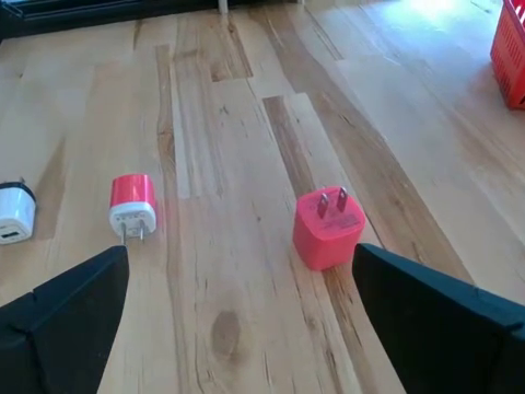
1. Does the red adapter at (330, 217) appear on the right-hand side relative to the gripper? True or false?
True.
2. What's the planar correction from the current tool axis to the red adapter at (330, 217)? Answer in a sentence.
It's 5.7cm right and 2.8cm down in the gripper's frame.
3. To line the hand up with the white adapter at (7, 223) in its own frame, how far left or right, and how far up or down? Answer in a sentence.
Move the gripper 15.6cm left and 4.8cm down.
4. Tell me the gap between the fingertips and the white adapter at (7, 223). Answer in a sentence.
It's 20.7cm.
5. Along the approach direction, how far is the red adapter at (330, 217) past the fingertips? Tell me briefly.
9.3cm in the pointing direction.
